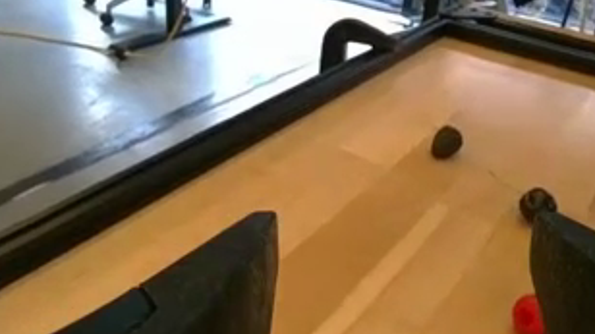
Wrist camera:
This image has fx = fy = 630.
Could you estimate how far point column 76, row 8 is from the camera? (in meters)
Answer: 3.25 metres
Does point column 72, row 111 lie farther from the camera than point column 153, row 215? Write 1 for yes and 0 for no.
Answer: 1
What is the depth value of point column 37, row 176? (in meters)
Answer: 1.99 metres
Checking: how far is point column 192, row 6 from my camera right now? (in meters)
Answer: 3.33 metres
Find the depth of point column 111, row 284. (in meters)
Answer: 0.34 metres
Please give distance of point column 76, row 8 from point column 153, row 215. (in meters)
Answer: 3.15 metres
From the viewpoint of this shot, is point column 58, row 302 under 0.71 metres away? Write 1 for yes and 0 for no.
Answer: 1
